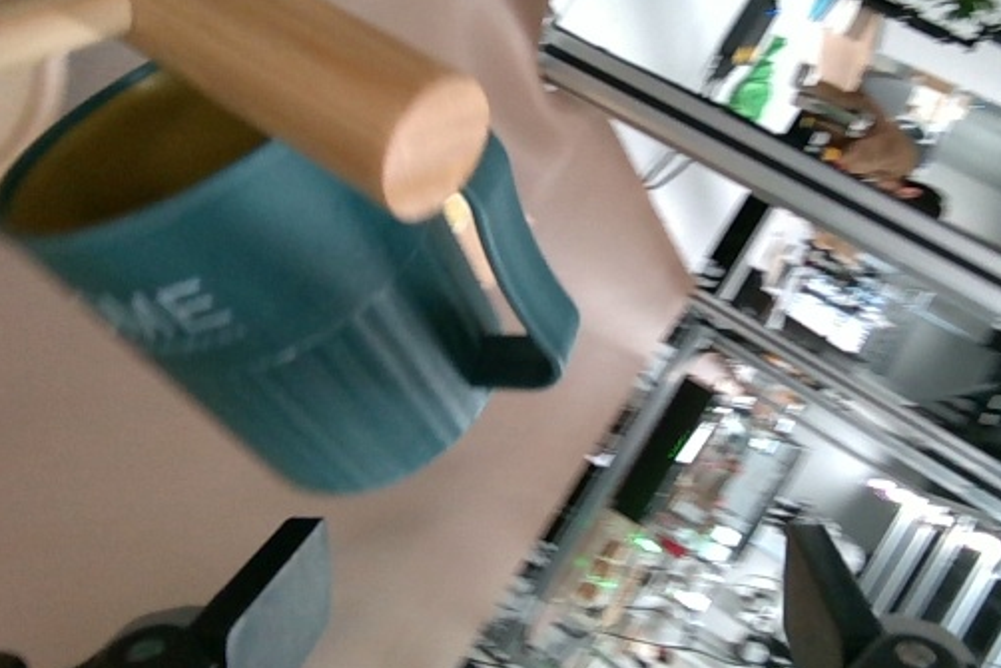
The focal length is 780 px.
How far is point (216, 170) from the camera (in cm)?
13.5
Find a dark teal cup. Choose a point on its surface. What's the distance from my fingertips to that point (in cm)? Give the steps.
Where the fingertips would meet: at (559, 566), depth ≈ 16.4 cm
Dark teal cup: at (326, 324), depth ≈ 15.9 cm
Ahead = object depth − fingertip depth = 15.9 − 16.4 = -0.5 cm
Right of the fingertips ≈ -4.8 cm
Down from the fingertips ≈ -5.2 cm
Straight-line distance = √(ahead² + right² + down²) = √((-0.5)² + (-4.8)² + (-5.2)²) = 7.1 cm
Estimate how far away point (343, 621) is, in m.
1.021
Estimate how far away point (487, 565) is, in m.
1.542
